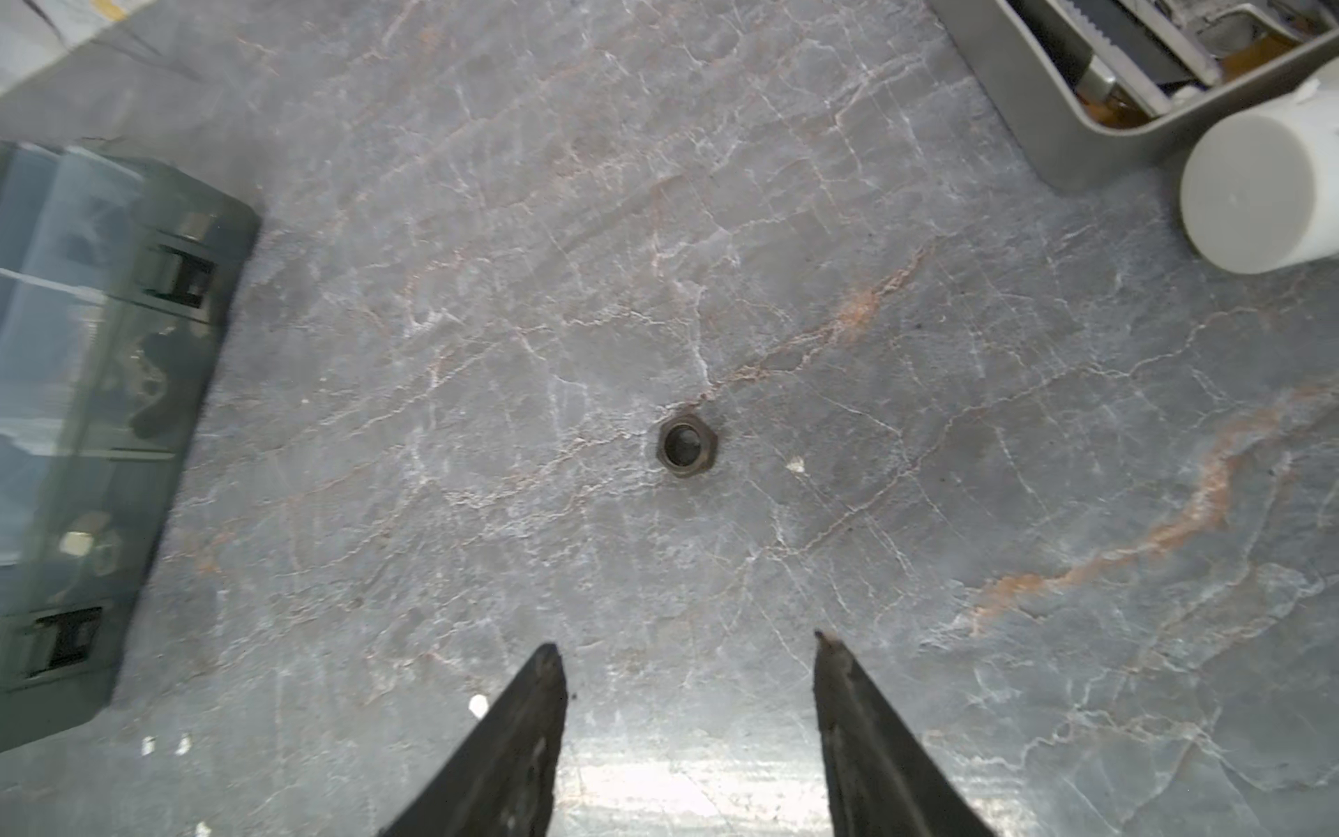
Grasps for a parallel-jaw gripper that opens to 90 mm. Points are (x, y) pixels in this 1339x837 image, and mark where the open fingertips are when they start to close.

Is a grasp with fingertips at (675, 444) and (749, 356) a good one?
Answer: No

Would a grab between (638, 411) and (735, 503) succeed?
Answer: Yes

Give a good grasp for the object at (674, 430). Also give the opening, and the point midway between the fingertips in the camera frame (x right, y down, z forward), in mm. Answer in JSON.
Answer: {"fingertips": [[677, 508], [702, 391]], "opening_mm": 44, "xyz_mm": [1, 18, 185]}

